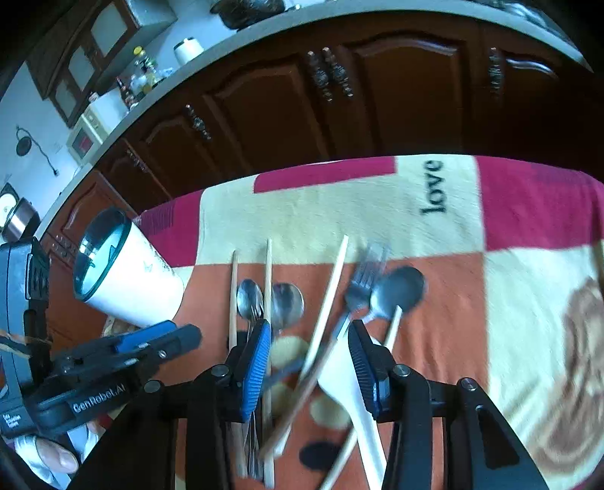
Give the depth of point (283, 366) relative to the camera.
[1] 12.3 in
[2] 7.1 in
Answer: 2
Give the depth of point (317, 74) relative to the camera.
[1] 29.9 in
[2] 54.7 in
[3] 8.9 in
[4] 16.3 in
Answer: 4
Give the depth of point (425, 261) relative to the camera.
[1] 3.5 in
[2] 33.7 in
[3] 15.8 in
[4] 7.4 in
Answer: 4
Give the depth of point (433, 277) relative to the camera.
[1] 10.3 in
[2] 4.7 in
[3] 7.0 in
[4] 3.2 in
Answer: 3
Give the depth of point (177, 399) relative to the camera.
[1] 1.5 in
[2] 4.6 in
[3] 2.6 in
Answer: 3
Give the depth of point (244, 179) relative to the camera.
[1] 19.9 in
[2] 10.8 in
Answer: 2
